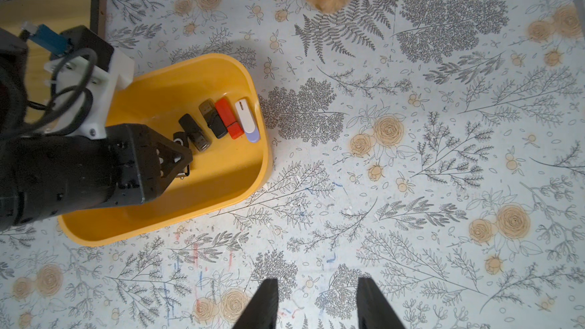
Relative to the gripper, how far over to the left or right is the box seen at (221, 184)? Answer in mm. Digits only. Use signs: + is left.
132
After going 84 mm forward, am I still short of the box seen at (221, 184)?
yes
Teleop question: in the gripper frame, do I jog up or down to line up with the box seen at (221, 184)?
down
